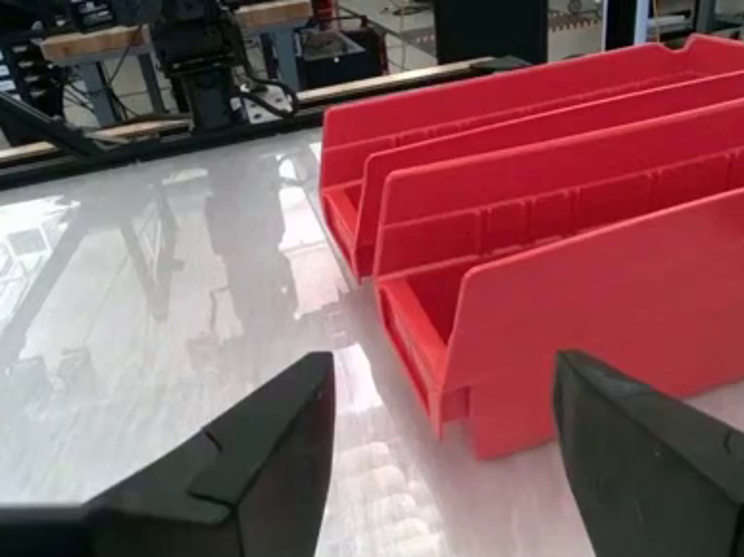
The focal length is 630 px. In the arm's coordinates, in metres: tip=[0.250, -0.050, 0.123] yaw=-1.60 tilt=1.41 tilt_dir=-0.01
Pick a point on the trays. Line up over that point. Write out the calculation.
Trays: at (677, 227)
Going straight down, the gripper lands: below the picture
Error right in the picture ≈ 0.093 m
Error up in the picture ≈ 0.121 m
Picture right, in the arm's axes = (cos(yaw), sin(yaw)) = (cos(-1.60), sin(-1.60)) = (-0.029, -1.000)
Picture up, in the arm's axes = (-sin(yaw), cos(yaw)) = (1.000, -0.029)
Move = error right × picture right + error up × picture up = 0.093 × (-0.029, -1.000) + 0.121 × (1.000, -0.029) = (0.118, -0.097) m
New position = tip + move = (0.250, -0.050) + (0.118, -0.097) = (0.368, -0.147) m
Distance to move = √(0.118² + (-0.097)²) = 0.153 m
Lined up before the move (within 0.02 m)? 0.153 ≥ 0.02, so no
